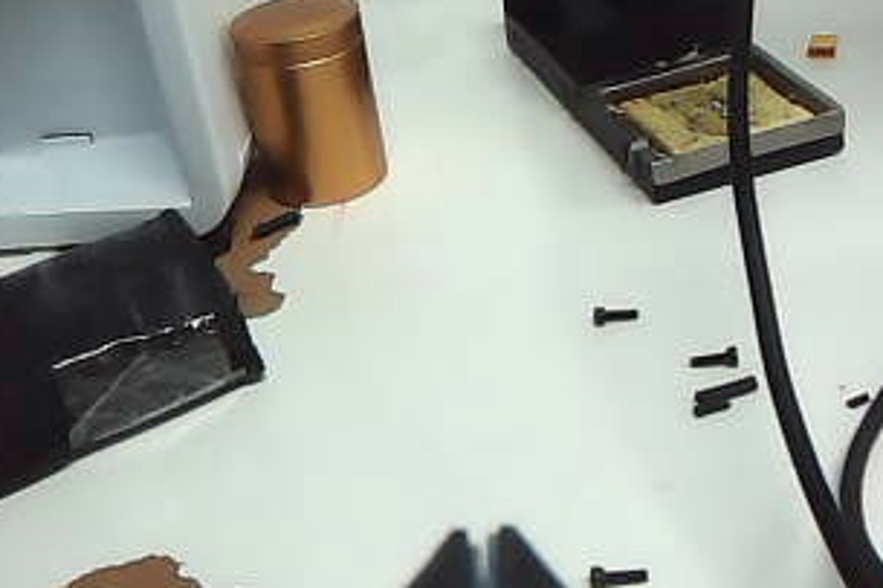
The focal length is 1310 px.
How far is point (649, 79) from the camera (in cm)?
50.1
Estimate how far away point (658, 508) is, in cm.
32.5
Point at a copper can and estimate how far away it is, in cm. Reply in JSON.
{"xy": [305, 76], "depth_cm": 44.7}
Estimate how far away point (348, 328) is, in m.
0.405
